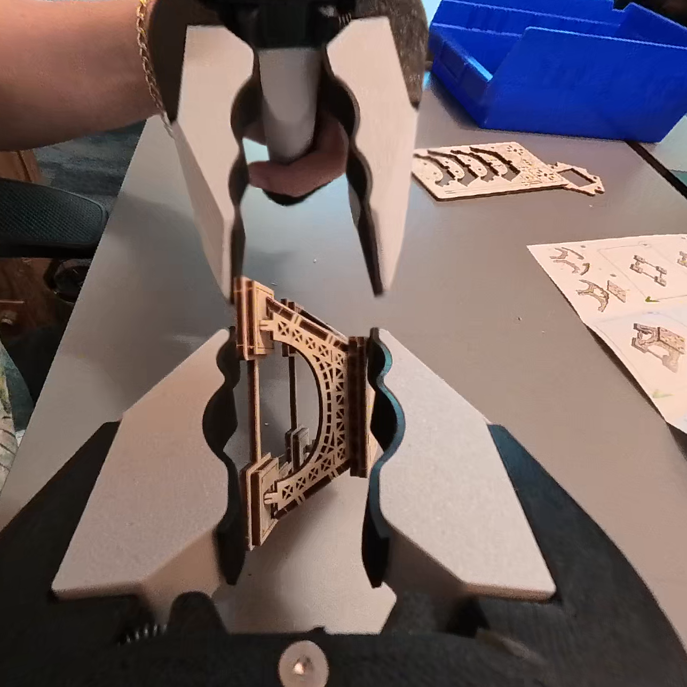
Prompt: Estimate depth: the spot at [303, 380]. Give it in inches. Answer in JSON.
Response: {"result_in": 10}

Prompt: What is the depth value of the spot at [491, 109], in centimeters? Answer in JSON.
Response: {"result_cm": 54}

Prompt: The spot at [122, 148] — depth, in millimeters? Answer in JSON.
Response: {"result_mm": 1812}

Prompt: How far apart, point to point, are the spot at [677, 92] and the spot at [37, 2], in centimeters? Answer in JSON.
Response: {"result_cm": 66}

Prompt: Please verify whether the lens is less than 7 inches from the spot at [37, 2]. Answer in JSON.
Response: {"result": false}

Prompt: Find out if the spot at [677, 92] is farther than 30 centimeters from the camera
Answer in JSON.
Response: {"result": true}

